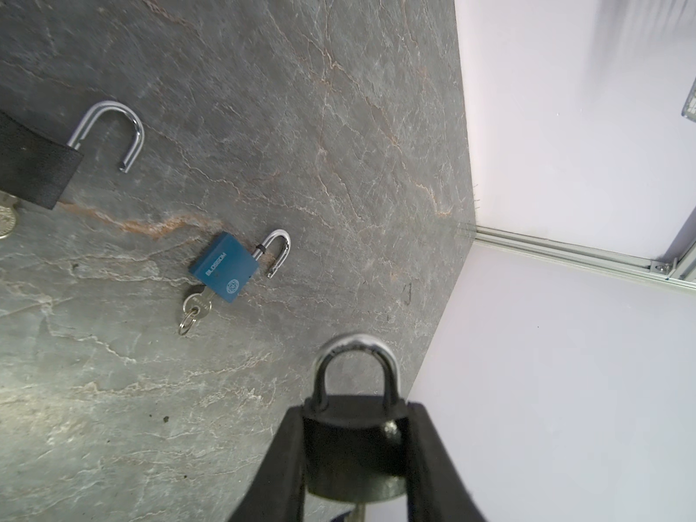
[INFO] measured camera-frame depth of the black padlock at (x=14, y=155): 5 inches
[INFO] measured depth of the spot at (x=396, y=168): 15 inches
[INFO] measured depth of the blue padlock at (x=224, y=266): 8 inches
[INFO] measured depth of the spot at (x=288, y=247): 10 inches
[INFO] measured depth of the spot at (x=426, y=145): 17 inches
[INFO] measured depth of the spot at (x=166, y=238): 7 inches
